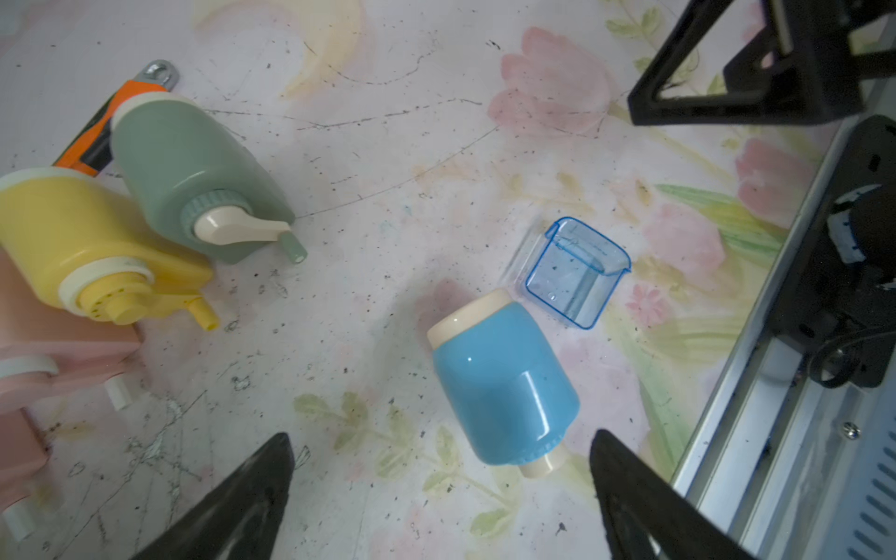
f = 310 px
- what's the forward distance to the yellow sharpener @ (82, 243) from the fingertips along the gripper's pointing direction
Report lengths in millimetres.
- Approximately 81 millimetres
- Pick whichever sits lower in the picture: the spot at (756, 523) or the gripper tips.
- The spot at (756, 523)
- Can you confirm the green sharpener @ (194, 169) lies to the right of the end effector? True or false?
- False
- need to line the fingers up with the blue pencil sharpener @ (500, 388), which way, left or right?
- Right
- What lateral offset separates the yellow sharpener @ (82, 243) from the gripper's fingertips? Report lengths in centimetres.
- 17.7 centimetres to the left
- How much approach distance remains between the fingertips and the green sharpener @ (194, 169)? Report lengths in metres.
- Approximately 0.103 metres
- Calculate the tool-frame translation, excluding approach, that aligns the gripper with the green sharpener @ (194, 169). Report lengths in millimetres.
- 127 millimetres to the left, then 59 millimetres up
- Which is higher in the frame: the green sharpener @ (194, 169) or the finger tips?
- The green sharpener @ (194, 169)
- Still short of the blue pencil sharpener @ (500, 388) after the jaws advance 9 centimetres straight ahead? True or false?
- False
